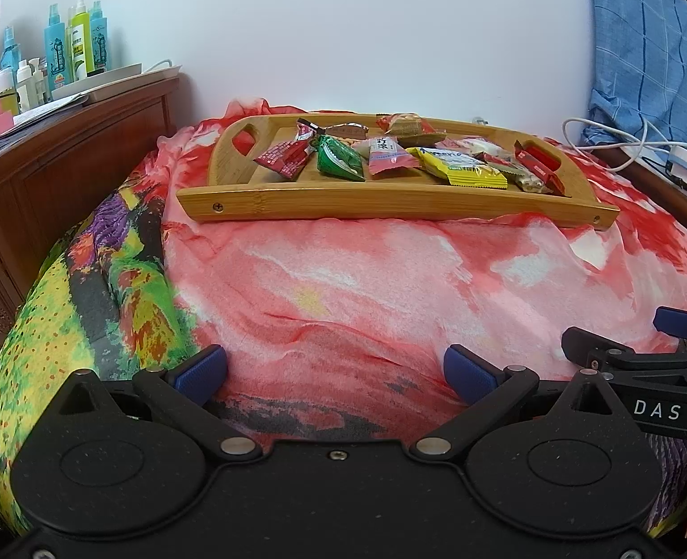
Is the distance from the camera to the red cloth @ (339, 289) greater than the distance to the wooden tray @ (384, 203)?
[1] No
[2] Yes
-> 1
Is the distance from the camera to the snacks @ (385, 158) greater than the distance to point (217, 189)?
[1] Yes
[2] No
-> 1
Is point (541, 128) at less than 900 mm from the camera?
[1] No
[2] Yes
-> 2
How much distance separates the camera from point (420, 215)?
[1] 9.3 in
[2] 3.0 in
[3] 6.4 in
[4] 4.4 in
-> 1
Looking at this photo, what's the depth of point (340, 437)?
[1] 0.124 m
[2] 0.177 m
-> 1
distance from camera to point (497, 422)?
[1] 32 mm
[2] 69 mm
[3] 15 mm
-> 2
